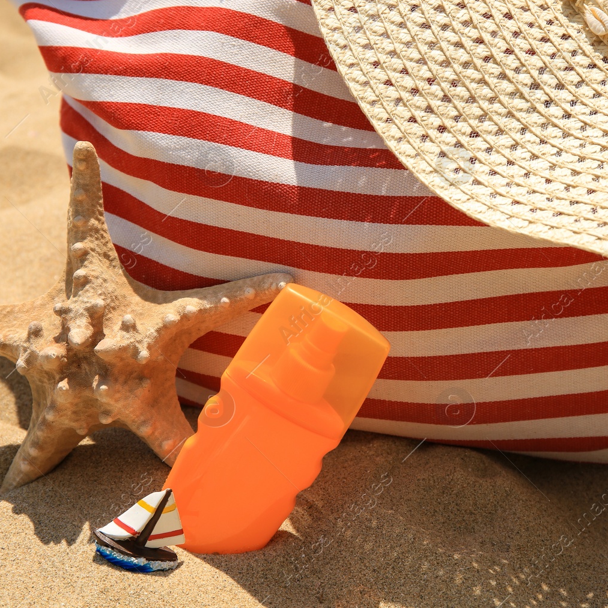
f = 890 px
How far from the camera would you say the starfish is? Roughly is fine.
20 inches
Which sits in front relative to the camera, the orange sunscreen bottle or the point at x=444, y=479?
The orange sunscreen bottle
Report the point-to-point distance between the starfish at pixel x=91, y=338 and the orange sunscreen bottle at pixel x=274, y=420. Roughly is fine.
5 inches
